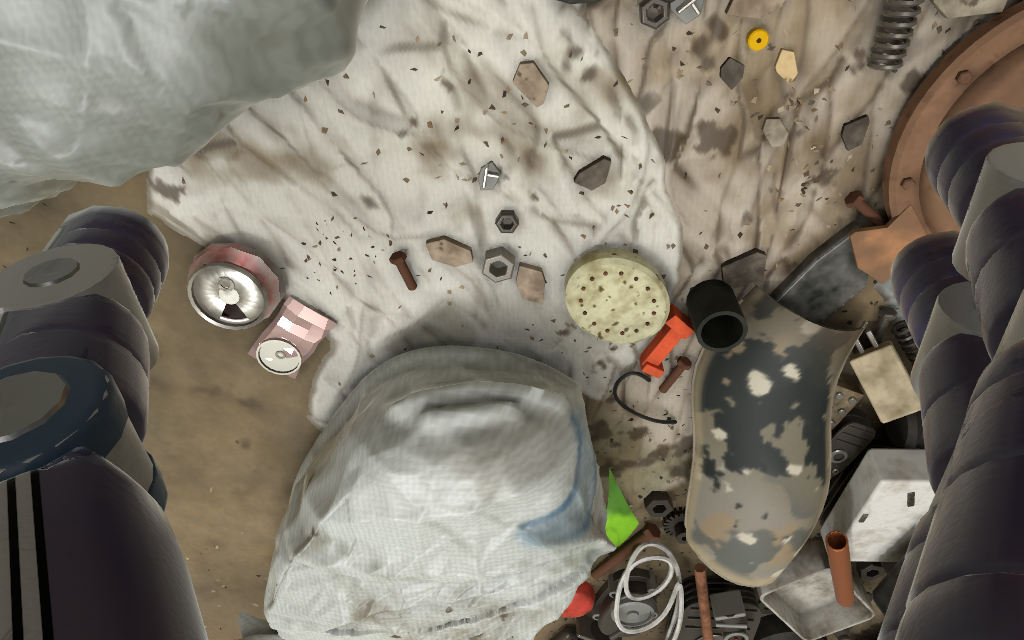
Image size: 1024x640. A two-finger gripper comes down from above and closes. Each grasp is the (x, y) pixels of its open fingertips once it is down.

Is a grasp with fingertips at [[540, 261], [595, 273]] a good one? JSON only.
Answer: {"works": false, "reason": "misses"}

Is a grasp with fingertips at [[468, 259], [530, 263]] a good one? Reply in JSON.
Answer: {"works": true}

